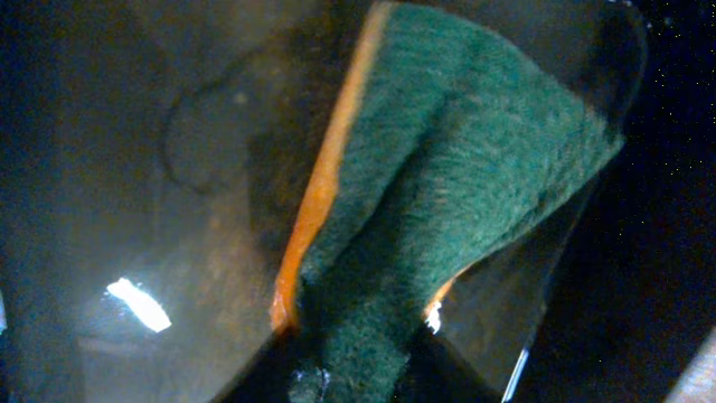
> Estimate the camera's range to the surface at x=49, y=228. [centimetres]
11.1
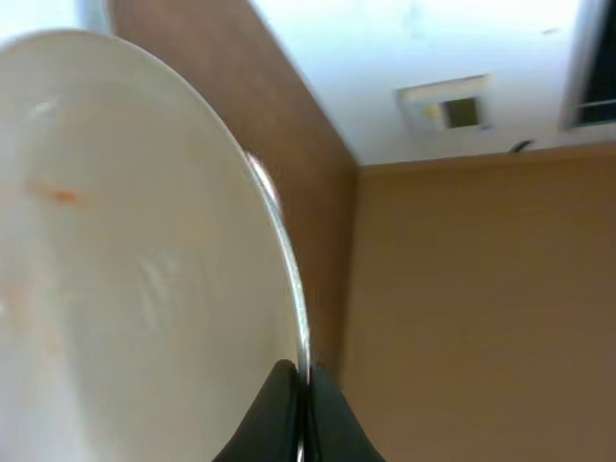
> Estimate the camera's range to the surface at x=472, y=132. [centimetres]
73.6
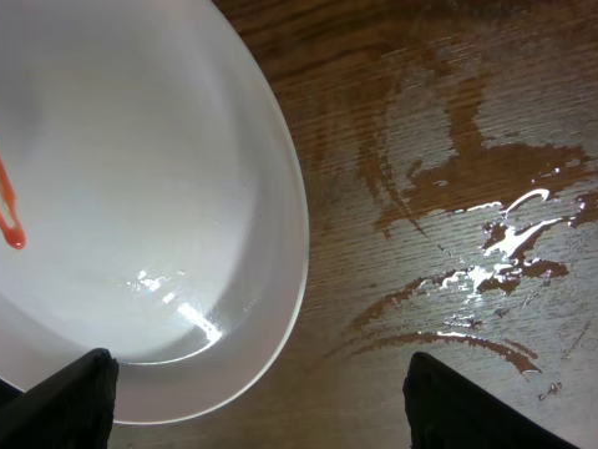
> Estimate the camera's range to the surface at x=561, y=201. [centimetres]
18.5
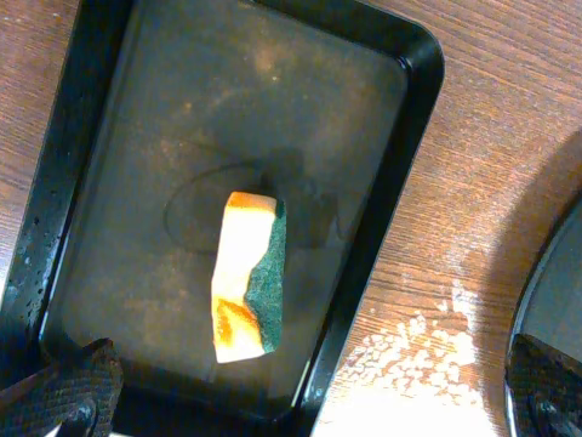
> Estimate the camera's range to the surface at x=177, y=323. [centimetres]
26.5
